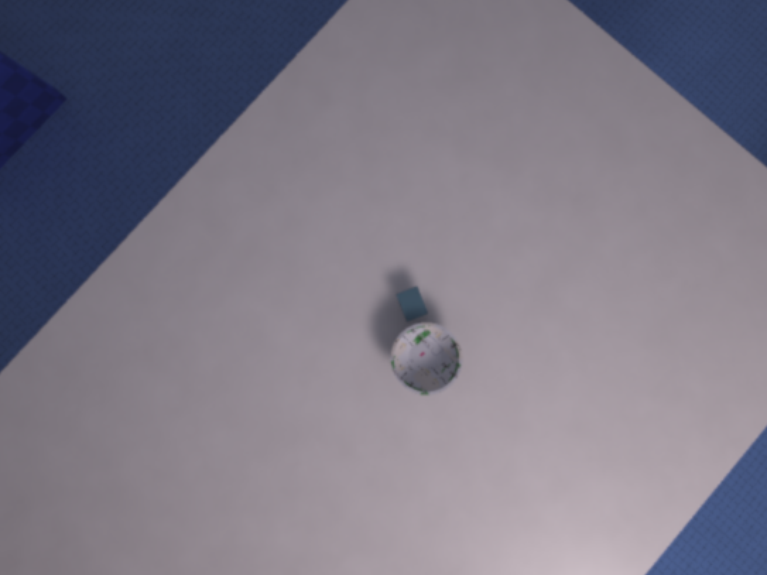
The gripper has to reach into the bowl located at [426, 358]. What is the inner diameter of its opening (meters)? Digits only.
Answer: 0.104
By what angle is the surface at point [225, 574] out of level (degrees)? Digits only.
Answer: 0
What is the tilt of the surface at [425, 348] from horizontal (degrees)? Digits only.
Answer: 2
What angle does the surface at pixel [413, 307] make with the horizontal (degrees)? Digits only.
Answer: 0
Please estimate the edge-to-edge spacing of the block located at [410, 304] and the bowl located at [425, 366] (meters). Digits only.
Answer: 0.013
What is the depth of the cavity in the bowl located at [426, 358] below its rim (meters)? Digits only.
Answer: 0.033
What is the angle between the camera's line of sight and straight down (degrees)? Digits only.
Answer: 2
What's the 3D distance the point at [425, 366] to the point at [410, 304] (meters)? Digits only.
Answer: 0.107
